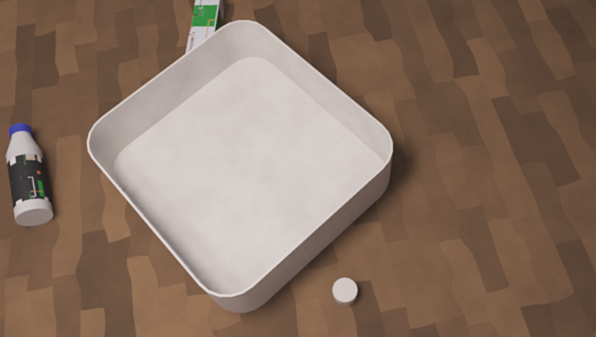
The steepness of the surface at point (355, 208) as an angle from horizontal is 90°.
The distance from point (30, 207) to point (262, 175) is 30.7 cm.
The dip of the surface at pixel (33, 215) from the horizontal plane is 90°.
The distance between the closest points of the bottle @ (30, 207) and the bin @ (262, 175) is 8.4 cm.
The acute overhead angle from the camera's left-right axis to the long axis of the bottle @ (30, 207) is 70°.
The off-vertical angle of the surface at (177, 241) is 90°.
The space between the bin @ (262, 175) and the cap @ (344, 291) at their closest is 4.5 cm.
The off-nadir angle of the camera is 27°.
